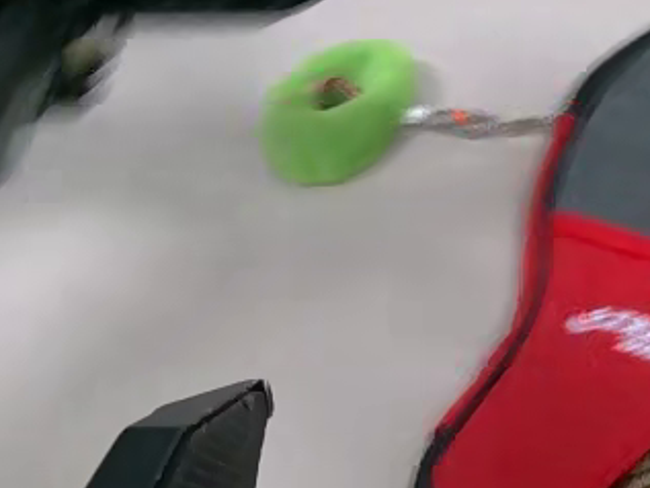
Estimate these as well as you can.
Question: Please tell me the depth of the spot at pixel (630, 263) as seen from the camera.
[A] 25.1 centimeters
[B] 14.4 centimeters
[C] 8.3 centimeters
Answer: A

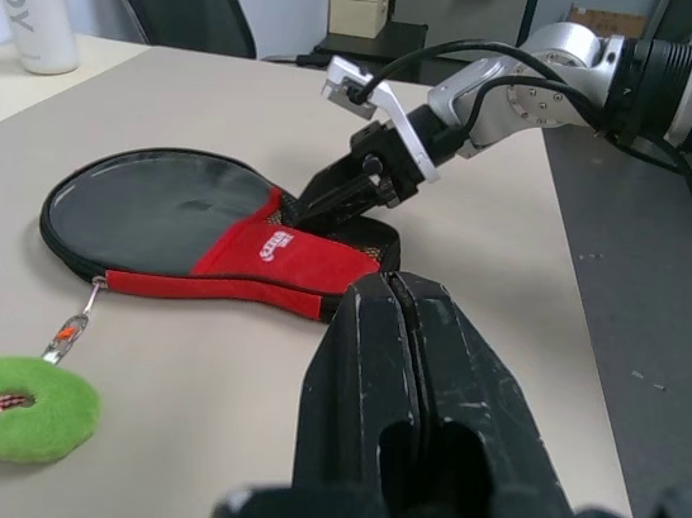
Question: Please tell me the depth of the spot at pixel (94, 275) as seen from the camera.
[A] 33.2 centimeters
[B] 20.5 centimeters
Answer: A

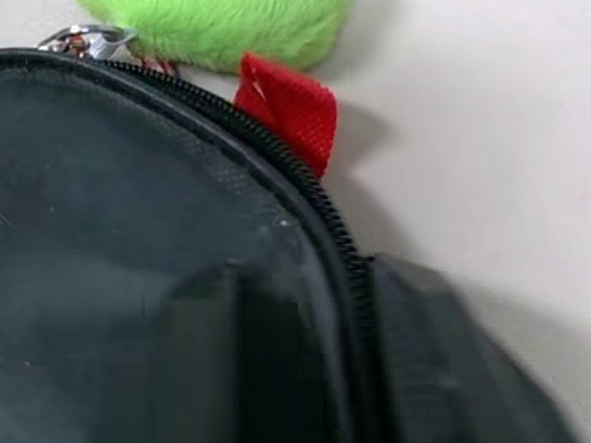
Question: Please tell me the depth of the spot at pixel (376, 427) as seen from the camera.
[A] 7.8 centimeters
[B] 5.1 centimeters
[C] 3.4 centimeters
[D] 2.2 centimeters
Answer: A

